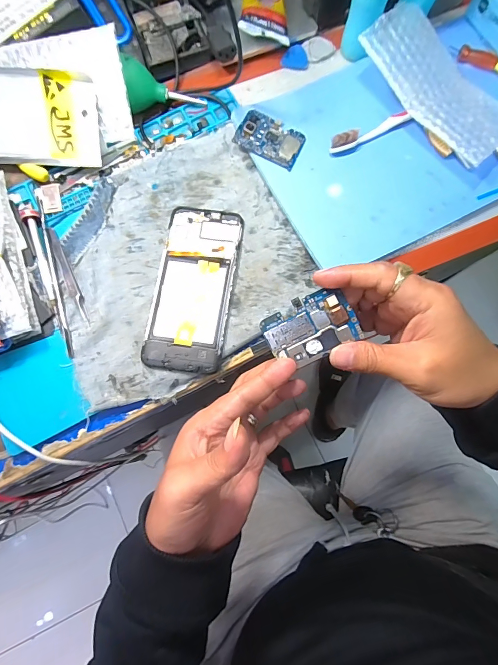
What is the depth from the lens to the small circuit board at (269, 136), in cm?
36.1
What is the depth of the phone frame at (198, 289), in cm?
33.5
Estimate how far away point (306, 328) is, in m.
0.260
